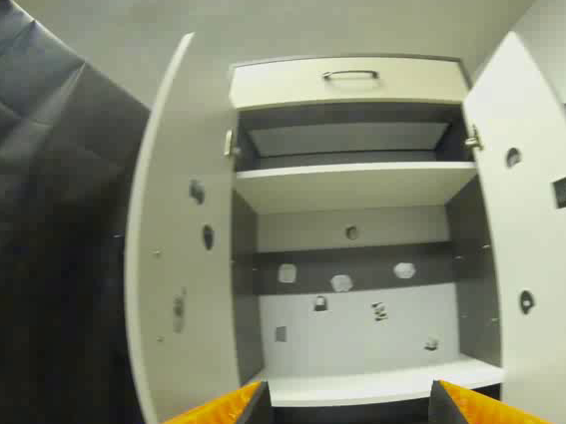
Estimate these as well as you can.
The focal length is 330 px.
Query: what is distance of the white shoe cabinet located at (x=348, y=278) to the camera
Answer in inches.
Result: around 27.1in
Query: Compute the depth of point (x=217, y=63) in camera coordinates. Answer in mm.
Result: around 476mm
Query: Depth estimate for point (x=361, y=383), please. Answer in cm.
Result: around 49.2cm
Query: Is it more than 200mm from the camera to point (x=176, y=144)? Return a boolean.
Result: true
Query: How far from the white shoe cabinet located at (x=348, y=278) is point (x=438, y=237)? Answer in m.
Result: around 0.240m
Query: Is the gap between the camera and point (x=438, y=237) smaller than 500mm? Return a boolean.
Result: false
